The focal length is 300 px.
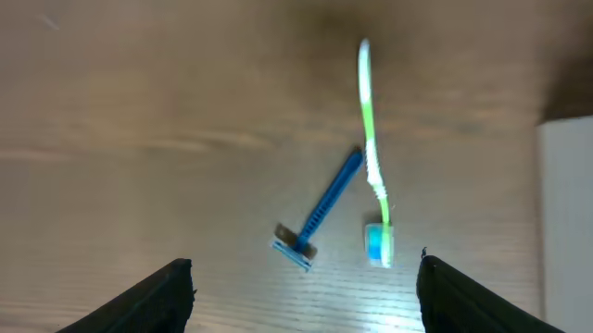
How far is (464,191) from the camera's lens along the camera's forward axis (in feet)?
0.85

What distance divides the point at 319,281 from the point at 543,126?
0.23m

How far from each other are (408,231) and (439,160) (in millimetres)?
69

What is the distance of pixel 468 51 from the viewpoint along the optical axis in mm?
252

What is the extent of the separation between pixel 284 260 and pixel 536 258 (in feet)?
0.71

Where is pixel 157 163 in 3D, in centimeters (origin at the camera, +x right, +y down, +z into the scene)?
(-14.5, -0.4, 30.9)

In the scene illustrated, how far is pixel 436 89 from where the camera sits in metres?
0.26

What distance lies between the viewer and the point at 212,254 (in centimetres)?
30.2

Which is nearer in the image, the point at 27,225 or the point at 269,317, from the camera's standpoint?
the point at 269,317

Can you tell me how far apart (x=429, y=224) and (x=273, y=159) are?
0.500 ft

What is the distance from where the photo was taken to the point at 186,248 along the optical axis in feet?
1.01

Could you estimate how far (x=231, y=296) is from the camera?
11.85 inches

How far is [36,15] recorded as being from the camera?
0.33 metres

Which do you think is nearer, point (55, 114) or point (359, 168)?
point (359, 168)

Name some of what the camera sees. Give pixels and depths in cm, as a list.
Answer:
- razor (320, 213): 27.6 cm

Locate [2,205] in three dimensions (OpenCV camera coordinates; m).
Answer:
(-0.343, 0.045, 0.345)

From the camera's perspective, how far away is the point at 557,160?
0.741 ft
